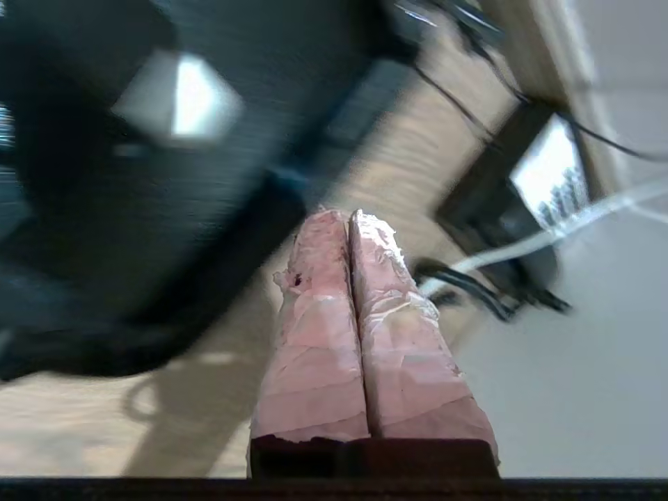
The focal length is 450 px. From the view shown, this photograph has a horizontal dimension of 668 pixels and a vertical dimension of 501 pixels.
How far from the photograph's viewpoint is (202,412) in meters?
0.42

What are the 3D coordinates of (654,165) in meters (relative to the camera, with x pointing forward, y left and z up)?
(0.465, -0.320, 0.085)

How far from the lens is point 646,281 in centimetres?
52.6

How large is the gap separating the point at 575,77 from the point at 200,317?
39.7cm

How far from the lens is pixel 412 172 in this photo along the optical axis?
45.4 centimetres

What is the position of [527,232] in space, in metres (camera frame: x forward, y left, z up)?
(0.480, -0.201, 0.019)

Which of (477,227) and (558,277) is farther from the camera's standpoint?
(558,277)

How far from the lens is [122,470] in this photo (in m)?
0.39

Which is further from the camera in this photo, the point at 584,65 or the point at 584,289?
the point at 584,289

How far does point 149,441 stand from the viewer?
15.44 inches

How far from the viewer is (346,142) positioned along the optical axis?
0.649 feet

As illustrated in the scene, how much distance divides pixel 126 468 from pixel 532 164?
0.47 metres

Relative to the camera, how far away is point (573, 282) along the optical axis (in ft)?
1.90

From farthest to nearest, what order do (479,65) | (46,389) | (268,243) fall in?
(479,65)
(46,389)
(268,243)

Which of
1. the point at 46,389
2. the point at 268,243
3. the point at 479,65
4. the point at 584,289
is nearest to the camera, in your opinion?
the point at 268,243

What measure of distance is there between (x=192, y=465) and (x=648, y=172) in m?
0.56

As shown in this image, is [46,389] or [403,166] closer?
[46,389]

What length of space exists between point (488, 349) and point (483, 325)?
0.116 ft

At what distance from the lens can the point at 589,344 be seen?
0.54 meters

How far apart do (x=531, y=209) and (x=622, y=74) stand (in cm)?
14.2

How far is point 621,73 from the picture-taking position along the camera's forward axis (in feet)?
1.26

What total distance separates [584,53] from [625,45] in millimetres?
35

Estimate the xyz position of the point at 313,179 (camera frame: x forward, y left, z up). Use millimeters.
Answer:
(197, 10, 31)
